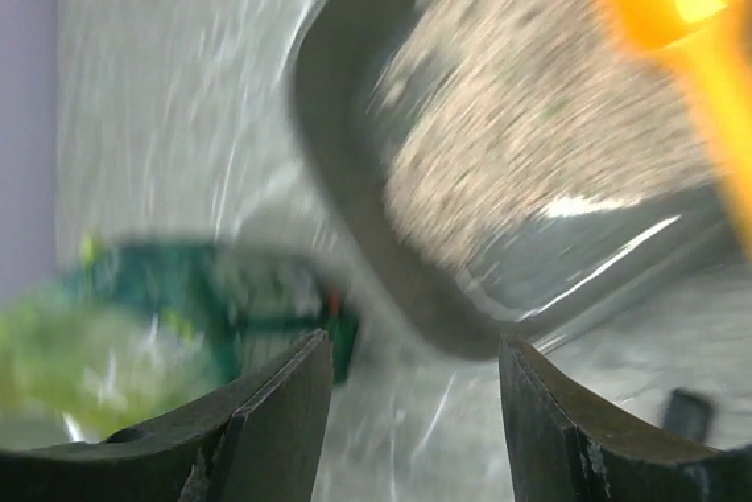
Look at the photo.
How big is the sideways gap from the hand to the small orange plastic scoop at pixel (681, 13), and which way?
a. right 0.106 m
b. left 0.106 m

a. right 0.106 m

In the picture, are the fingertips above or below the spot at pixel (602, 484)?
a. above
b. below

a. above

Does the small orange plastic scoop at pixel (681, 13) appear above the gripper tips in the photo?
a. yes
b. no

a. yes

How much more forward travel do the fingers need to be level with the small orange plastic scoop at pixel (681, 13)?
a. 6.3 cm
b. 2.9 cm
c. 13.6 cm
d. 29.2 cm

c. 13.6 cm

